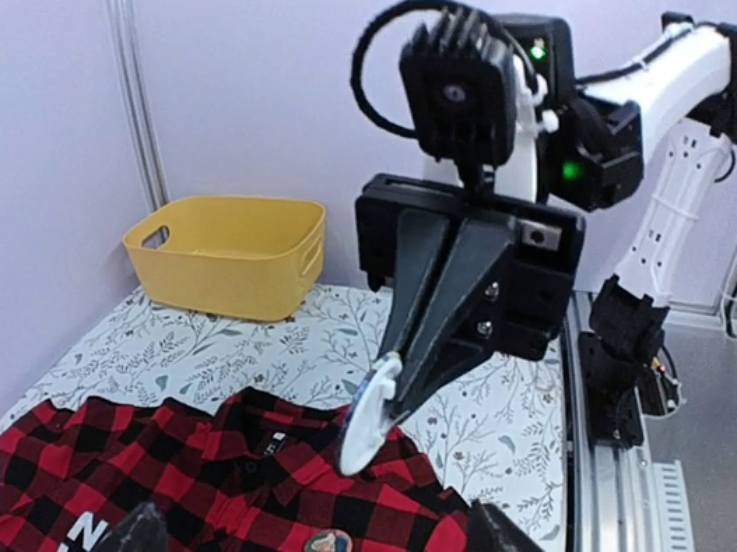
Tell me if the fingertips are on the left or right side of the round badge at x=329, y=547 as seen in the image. left
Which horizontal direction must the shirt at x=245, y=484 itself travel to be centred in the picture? right
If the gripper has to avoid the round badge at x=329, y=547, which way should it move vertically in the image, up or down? up
